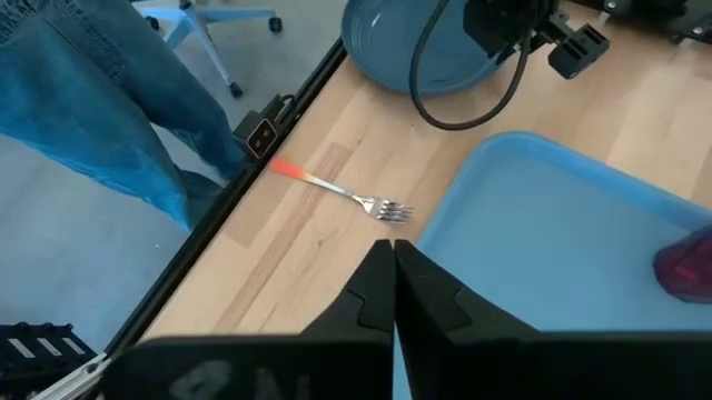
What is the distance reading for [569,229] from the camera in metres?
0.41

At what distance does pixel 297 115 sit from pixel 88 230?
1.32 m

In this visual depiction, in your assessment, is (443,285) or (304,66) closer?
(443,285)

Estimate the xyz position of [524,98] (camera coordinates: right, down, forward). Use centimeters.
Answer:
(22.9, -13.8, 48.3)

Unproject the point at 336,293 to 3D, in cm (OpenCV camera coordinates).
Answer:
(-2.1, 10.8, 41.8)

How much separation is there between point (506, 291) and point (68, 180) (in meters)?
1.75

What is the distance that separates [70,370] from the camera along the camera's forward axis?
0.50m

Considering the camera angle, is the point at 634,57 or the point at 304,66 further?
the point at 304,66

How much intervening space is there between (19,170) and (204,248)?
65.21 inches

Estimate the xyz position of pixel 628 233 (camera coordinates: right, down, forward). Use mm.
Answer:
(311, 38, 405)

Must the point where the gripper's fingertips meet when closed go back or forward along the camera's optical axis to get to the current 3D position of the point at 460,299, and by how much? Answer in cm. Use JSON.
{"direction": "back", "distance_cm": 3.8}

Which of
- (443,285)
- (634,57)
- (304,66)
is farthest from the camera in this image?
(304,66)

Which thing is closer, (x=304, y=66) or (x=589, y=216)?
(x=589, y=216)

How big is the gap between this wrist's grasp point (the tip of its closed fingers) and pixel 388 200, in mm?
344

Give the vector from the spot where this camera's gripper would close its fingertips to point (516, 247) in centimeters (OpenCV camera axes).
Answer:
(17.6, 3.5, 30.4)

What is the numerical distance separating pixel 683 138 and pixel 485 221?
0.890ft

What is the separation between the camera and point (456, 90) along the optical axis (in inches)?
18.84

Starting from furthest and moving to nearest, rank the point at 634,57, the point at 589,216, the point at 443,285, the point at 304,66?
the point at 304,66 > the point at 634,57 > the point at 589,216 > the point at 443,285

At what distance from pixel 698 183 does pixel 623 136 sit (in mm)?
94

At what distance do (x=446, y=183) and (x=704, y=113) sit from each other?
13.26 inches

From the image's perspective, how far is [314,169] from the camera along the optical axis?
477mm

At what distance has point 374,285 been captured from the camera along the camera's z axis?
0.08 metres

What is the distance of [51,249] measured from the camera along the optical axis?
1382mm

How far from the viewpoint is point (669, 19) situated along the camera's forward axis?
1.555 feet

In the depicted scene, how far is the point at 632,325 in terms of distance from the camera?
37.2 cm

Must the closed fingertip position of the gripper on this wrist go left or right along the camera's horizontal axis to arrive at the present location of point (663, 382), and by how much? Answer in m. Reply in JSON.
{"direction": "right", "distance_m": 0.020}

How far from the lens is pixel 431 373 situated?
6.6cm
